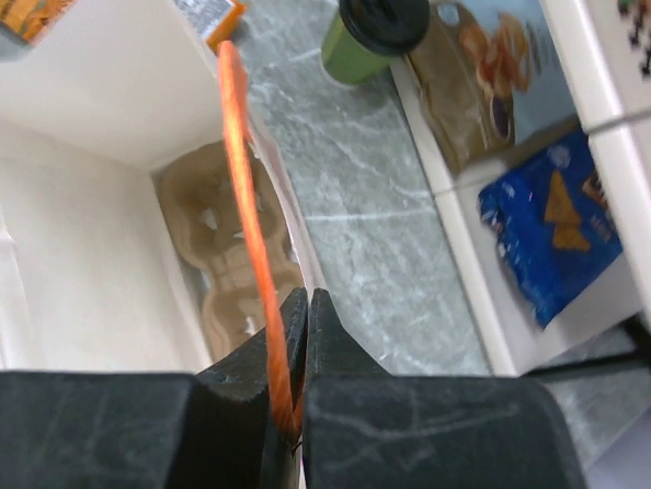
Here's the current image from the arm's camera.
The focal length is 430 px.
1. Is the spot at pixel (537, 170) farther from the camera than the spot at pixel (340, 330)? (Y/N)
Y
2. I need to know: is the spot at pixel (544, 412) nearer the camera than the spot at pixel (586, 55) is? (Y/N)
Y
3. Say the depth of the spot at pixel (304, 209). I need it in cm.
Approximately 46.0 centimetres
4. how far away is the spot at pixel (207, 169) from the camera in this shot
I need it in cm.
Approximately 36.3 centimetres
5. Tell me the distance from the viewpoint to the spot at pixel (111, 127). I need it in cm.
Approximately 27.3 centimetres
